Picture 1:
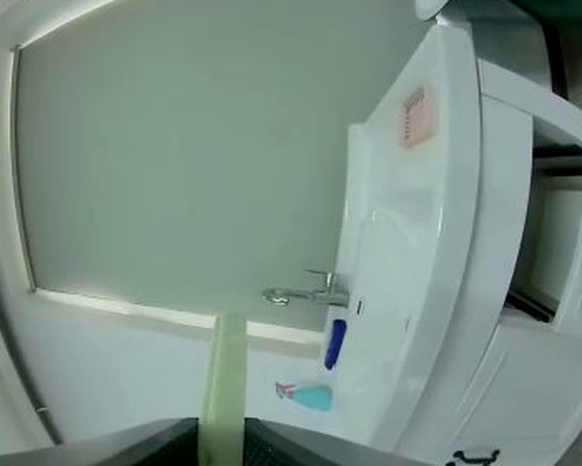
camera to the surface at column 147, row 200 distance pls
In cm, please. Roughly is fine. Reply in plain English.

97cm from the camera.

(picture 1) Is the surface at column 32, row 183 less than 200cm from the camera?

Yes

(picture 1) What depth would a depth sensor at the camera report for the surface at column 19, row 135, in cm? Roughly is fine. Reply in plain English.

It's roughly 95cm from the lens.

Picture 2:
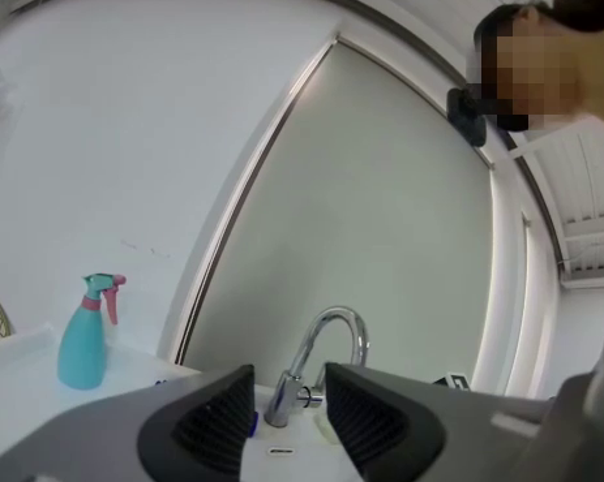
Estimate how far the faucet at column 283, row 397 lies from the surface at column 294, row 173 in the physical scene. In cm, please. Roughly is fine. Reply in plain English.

About 62cm.

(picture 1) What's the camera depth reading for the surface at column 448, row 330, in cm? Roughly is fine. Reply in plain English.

It's roughly 32cm from the lens.

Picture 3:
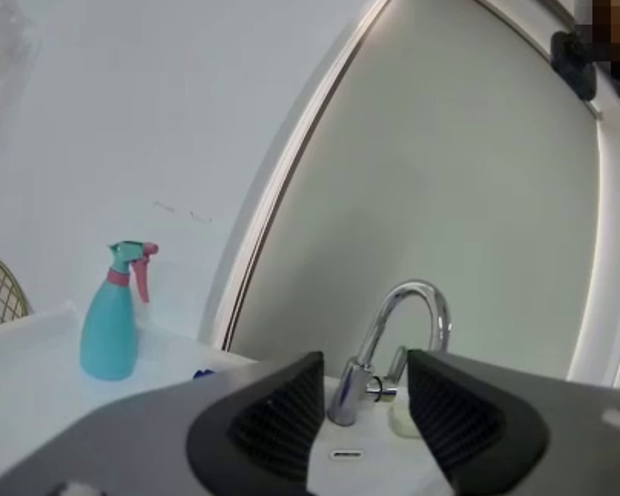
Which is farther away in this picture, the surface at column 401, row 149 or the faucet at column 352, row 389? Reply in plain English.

The surface at column 401, row 149 is further.

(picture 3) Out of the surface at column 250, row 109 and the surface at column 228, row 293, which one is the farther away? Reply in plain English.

The surface at column 228, row 293 is the farther one.

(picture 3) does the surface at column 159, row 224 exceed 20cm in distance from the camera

Yes

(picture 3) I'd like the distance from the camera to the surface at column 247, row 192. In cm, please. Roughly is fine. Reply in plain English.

I'd say 38cm.

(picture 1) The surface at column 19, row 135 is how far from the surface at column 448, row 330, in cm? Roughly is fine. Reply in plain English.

About 200cm apart.

